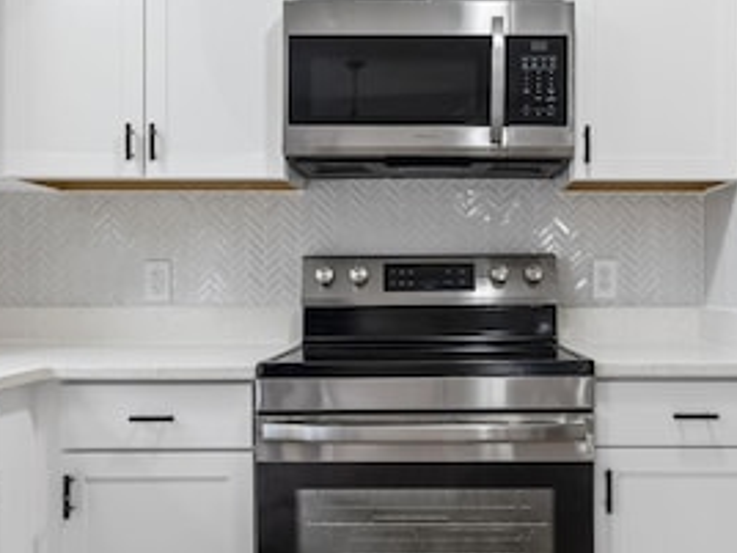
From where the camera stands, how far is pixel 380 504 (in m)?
2.25

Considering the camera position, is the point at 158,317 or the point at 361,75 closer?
the point at 361,75

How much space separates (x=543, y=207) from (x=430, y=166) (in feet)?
1.37

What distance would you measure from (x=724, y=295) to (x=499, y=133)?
797 millimetres

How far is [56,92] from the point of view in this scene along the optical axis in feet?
8.87

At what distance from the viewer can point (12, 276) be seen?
3.08 meters

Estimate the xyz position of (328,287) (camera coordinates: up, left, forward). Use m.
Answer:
(-0.03, 0.11, 2.91)

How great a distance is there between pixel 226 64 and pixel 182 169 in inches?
11.7

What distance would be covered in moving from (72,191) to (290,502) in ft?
4.23

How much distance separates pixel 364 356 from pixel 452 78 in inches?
30.0

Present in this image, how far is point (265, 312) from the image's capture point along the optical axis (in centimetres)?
301

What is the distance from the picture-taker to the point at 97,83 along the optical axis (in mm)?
2703

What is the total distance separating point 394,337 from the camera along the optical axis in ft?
9.47

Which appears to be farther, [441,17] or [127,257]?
[127,257]

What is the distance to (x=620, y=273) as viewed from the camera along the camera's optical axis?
2.94 m

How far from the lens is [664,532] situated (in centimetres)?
224

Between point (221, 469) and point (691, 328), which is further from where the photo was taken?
point (691, 328)

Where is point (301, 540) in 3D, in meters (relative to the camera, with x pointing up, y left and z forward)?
(-0.60, 0.15, 2.26)

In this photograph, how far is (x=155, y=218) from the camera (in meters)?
3.05

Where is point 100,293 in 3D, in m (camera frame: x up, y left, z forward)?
(-0.05, 0.80, 3.06)

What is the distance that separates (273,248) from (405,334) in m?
0.48
